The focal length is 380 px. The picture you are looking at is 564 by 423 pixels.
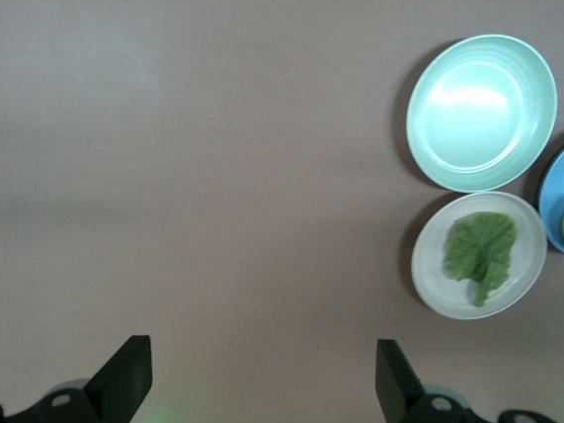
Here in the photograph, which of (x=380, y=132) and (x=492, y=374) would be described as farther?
(x=492, y=374)

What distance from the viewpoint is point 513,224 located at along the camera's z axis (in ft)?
1.783

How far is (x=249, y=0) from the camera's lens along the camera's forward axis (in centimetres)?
46.0

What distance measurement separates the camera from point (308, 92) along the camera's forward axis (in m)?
0.493

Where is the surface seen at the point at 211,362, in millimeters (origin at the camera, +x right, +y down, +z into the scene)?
(-109, 234, 594)

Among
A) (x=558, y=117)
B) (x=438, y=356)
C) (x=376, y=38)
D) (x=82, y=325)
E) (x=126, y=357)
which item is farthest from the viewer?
(x=438, y=356)

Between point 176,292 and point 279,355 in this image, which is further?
point 279,355

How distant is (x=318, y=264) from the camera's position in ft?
1.832

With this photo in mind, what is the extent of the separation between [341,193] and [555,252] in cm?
35.0

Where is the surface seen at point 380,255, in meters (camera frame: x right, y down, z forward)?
(0.145, 0.065, 0.560)

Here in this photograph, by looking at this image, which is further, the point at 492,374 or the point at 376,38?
the point at 492,374

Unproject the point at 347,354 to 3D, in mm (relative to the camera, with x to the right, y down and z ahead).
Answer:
(104, 226, 603)

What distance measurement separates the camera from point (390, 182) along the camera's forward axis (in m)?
0.530

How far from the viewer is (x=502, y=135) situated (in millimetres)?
515

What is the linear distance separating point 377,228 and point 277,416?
1.166 ft

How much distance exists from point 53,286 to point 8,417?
512 millimetres

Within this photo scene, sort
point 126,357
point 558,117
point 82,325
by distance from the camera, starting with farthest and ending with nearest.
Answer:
point 82,325 > point 558,117 > point 126,357

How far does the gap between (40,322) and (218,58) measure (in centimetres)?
45.7

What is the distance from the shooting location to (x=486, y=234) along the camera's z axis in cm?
54.4

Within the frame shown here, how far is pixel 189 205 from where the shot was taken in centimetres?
52.5

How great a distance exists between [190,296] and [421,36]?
474mm

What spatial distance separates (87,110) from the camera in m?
0.486

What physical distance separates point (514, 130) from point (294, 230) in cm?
32.9
